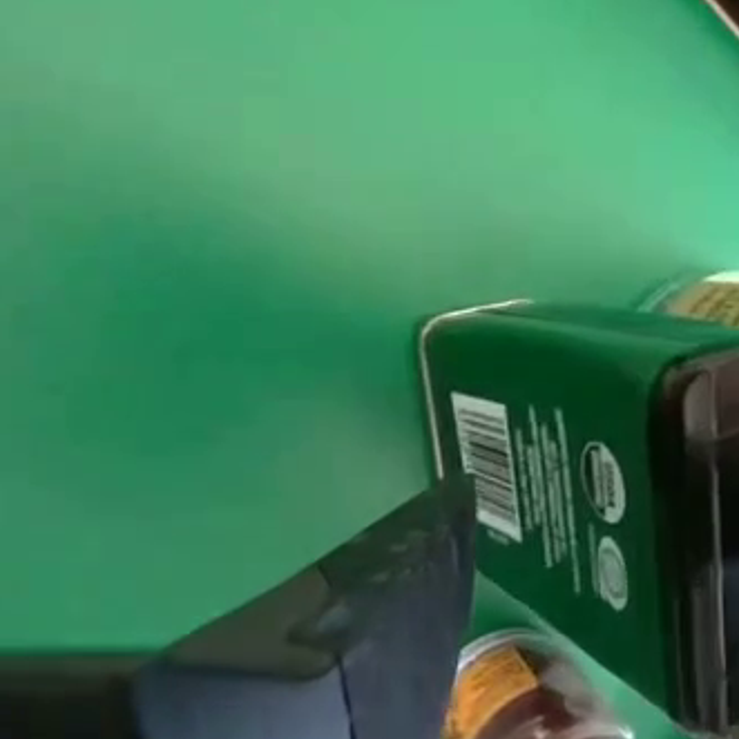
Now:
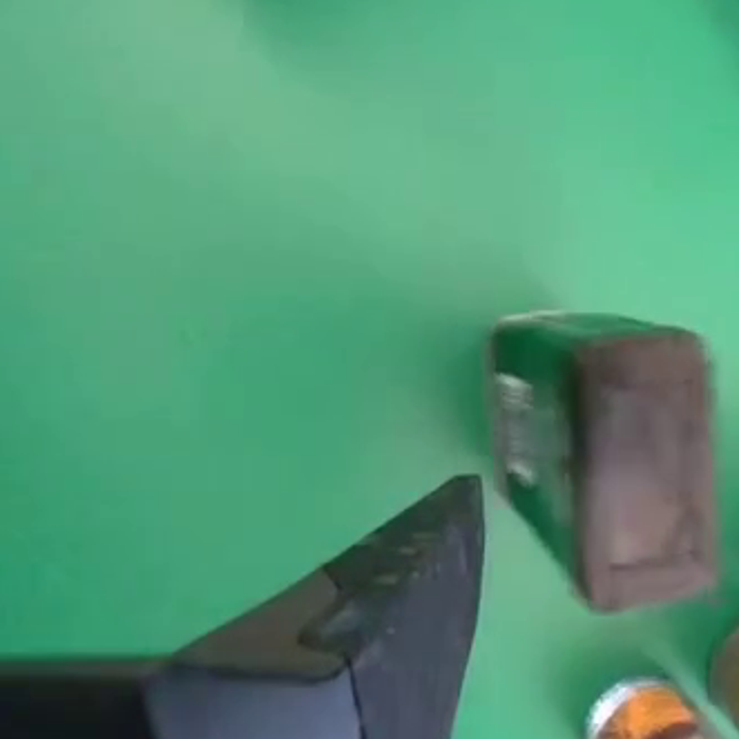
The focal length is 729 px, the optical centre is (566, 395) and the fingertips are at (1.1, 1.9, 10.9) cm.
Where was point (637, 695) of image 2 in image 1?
[475, 665]
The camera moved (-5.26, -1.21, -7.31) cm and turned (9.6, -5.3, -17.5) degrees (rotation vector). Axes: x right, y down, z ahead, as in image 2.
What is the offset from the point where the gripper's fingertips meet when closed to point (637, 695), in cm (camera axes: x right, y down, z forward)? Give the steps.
In image 1: (475, 665)
Lens distortion: small
With the camera's turn undone = (475, 665) rotated by (-9.6, 5.3, 17.5) degrees = (437, 774)
Disparity in x = 437 - 637 = -200 px
Pixels from centre = 437 - 566 = -129 px
Depth = (focal length × move right - pixels from centre × move ahead) / disparity = (729 × (-5.26) - (-129) × (-7.31)) / (-200) = (-3834.54 - 942.99) / (-200) = -4777.53 / (-200) = 23.9 cm
Right of the camera = (x - centre x) × depth / focal length = (637 - 566) × 23.9 / 729 = 2.3 cm
Down from the camera = (y - centre y) × depth / focal length = (695 - 395) × 23.9 / 729 = 9.8 cm
From the fingertips = (right, down, depth) - fingertips = (2.3, 9.8, 23.9) - (1.1, 1.9, 10.9) = (1.2, 7.9, 13.0) cm
If I closed now, would that point be between the fingertips? no
